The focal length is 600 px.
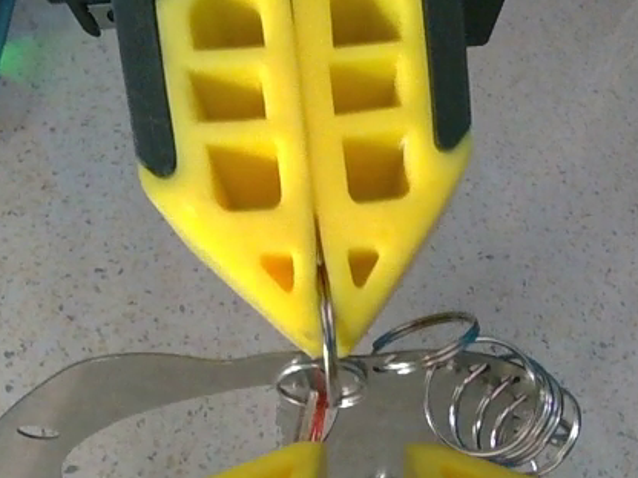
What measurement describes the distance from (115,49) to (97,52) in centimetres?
1.2

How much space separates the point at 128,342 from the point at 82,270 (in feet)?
0.158

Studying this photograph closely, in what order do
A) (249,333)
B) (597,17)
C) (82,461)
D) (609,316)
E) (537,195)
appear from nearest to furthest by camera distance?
(82,461)
(249,333)
(609,316)
(537,195)
(597,17)

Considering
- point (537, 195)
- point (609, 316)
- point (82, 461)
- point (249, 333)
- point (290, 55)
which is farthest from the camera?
point (537, 195)

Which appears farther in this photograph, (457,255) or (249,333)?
(457,255)

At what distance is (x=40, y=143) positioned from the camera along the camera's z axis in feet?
1.172

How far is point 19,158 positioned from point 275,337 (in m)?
0.179

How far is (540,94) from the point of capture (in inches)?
19.19

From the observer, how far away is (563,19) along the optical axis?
56.9cm

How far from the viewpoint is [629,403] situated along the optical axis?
0.328 metres

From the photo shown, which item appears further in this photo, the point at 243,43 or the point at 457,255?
the point at 457,255

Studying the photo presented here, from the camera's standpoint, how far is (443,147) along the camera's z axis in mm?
91

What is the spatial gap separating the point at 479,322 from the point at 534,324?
3.8 centimetres

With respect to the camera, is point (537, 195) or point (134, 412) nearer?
point (134, 412)

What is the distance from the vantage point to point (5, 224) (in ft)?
1.054

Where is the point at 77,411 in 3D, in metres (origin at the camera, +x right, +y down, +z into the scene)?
(-0.106, 0.076, 0.269)

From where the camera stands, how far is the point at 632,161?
46.0 centimetres

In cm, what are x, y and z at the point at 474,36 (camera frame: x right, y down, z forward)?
(3.8, -4.9, 14.4)

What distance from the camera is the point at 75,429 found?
0.267 m

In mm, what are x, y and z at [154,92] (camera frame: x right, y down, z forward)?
(-24, -22, 90)

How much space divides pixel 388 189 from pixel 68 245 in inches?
10.31

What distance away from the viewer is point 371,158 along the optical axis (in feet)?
0.312

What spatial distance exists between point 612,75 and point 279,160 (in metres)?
0.531
